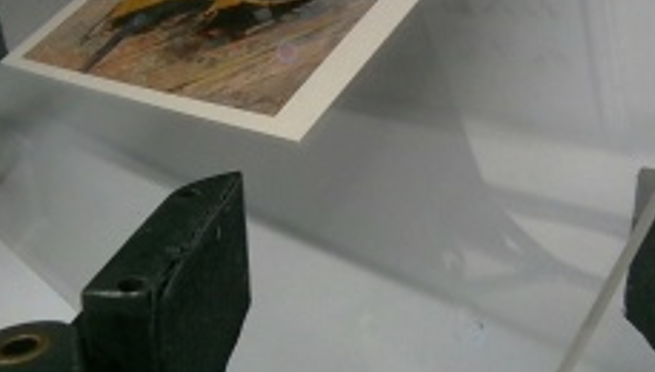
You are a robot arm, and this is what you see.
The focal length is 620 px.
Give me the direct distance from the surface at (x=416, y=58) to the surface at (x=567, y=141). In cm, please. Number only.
6.7
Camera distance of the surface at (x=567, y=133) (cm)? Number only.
15.8
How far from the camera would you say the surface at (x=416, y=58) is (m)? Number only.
0.206
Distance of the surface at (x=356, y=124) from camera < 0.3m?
Yep
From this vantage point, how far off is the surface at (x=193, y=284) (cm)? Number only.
7.9
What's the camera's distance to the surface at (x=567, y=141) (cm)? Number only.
15.7
